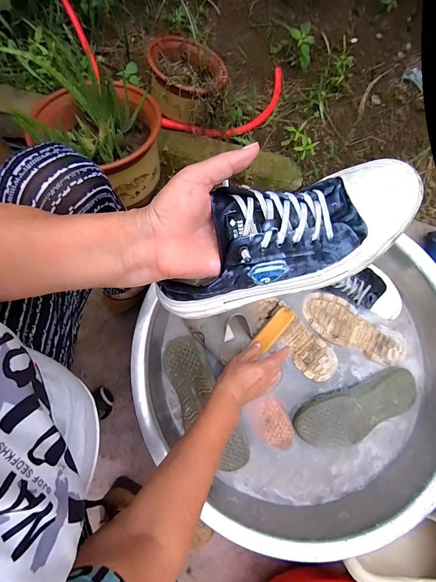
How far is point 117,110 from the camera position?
0.609 metres

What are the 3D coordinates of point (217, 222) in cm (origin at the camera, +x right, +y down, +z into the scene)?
(0.0, -6.0, 25.0)

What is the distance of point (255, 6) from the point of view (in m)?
1.018

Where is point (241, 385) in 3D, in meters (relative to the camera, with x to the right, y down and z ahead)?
(0.036, 0.147, 0.446)

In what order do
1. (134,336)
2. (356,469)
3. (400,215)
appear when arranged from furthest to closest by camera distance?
(356,469)
(134,336)
(400,215)

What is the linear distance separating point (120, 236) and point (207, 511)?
19.65 inches

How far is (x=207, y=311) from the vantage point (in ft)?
1.081

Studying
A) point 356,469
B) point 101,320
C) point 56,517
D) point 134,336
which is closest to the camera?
point 56,517

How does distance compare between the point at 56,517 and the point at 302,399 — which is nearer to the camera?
the point at 56,517

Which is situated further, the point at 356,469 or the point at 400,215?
the point at 356,469

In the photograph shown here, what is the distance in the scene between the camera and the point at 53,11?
0.856 metres

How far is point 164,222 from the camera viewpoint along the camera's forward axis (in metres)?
0.229

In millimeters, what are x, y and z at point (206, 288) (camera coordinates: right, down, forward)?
(-11, -2, 271)

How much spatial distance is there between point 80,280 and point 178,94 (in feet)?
2.267

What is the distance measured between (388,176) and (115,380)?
0.646 metres

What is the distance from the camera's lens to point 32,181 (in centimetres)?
26.9

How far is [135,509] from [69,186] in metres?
0.346

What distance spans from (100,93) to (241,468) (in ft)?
2.665

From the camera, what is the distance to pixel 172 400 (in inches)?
23.31

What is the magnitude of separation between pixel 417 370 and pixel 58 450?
69.2 cm

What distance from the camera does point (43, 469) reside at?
20.6 cm

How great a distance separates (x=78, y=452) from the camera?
0.330 meters

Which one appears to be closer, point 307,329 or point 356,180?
point 356,180
